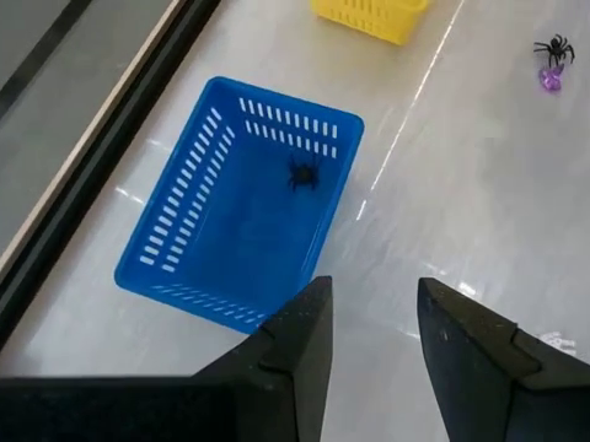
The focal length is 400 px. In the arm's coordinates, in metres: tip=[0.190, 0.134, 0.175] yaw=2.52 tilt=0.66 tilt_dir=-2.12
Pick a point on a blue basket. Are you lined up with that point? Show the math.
Blue basket: at (223, 251)
Going straight down, the gripper lands at: (369, 329)
Offset right in the picture ≈ -0.108 m
Offset up in the picture ≈ 0.057 m
Picture right, in the arm's axes = (cos(yaw), sin(yaw)) = (cos(2.52), sin(2.52)) = (-0.813, 0.582)
Picture up, in the arm's axes = (-sin(yaw), cos(yaw)) = (-0.582, -0.813)
Move = offset right · picture right + offset up · picture up = -0.108 · (-0.813, 0.582) + 0.057 · (-0.582, -0.813) = (0.055, -0.109) m
New position = tip + move = (0.190, 0.134) + (0.055, -0.109) = (0.245, 0.025) m
Distance to move = √(0.055² + (-0.109)²) = 0.122 m
Lined up (within 0.02 m)? 0.122 ≥ 0.02, so no
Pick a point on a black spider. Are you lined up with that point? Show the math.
Black spider: at (559, 47)
Going straight down, the gripper lands at: (369, 329)
Offset right in the picture ≈ 0.167 m
Offset up in the picture ≈ 0.232 m
Picture right, in the arm's axes = (cos(yaw), sin(yaw)) = (cos(2.52), sin(2.52)) = (-0.813, 0.582)
Picture up, in the arm's axes = (-sin(yaw), cos(yaw)) = (-0.582, -0.813)
Move = offset right · picture right + offset up · picture up = 0.167 · (-0.813, 0.582) + 0.232 · (-0.582, -0.813) = (-0.271, -0.091) m
New position = tip + move = (0.190, 0.134) + (-0.271, -0.091) = (-0.081, 0.043) m
Distance to move = √((-0.271)² + (-0.091)²) = 0.286 m
Lined up (within 0.02 m)? 0.286 ≥ 0.02, so no
